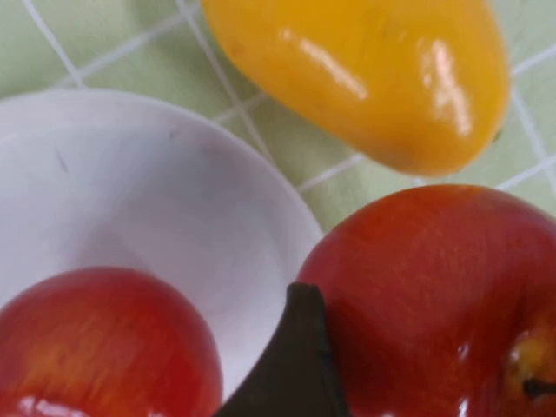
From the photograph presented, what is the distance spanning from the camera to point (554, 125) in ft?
0.66

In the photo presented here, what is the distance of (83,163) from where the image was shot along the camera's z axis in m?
0.20

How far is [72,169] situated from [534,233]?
6.36 inches

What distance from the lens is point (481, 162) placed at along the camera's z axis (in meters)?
0.21

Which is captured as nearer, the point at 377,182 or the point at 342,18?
the point at 342,18

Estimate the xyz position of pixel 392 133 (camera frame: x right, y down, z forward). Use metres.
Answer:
(0.037, -0.026, 0.165)

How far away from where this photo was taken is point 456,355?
0.09 meters

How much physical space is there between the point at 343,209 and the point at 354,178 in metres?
0.01

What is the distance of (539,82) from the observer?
199 millimetres

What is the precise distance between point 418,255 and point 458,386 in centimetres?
2.4

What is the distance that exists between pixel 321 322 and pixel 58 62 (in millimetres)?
153

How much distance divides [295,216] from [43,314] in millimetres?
99

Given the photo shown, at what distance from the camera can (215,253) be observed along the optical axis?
0.686ft

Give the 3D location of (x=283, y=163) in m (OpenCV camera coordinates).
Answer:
(0.004, -0.020, 0.204)

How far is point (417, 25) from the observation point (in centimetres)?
14.8

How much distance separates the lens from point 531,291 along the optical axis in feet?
0.31

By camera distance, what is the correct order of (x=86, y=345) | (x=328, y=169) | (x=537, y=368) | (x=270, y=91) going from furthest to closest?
1. (x=328, y=169)
2. (x=270, y=91)
3. (x=86, y=345)
4. (x=537, y=368)

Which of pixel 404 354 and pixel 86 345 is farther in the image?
pixel 86 345

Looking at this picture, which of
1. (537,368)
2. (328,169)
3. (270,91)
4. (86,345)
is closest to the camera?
(537,368)

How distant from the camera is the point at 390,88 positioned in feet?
0.51

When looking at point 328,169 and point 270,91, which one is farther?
point 328,169

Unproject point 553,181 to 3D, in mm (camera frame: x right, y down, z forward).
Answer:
(109, -13, 207)

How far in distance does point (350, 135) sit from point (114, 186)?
9.3cm
